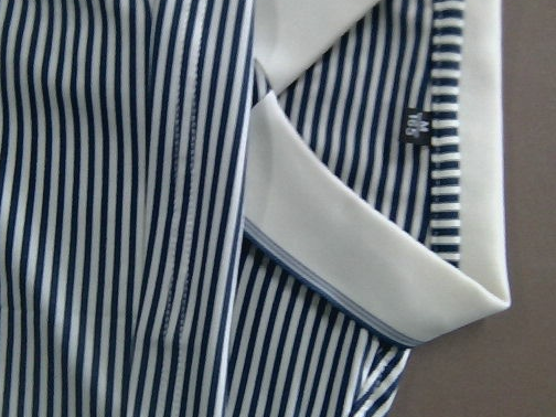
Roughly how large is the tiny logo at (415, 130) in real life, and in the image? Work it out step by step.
Physical size ≈ 1.4 cm
Edges: (414, 144), (418, 110)
Size in the image = √((418 − 414)² + (144 − 110)²) = 34 px
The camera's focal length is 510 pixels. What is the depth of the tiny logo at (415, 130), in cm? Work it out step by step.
Depth = focal length × physical size / size in the image = 510 × 1.4 / 34 = 21.0 cm
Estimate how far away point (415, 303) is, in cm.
20.3
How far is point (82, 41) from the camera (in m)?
0.210
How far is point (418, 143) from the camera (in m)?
0.208
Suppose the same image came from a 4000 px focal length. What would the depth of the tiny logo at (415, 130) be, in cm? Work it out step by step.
Depth = focal length × physical size / size in the image = 4000 × 1.4 / 34 = 164.7 cm
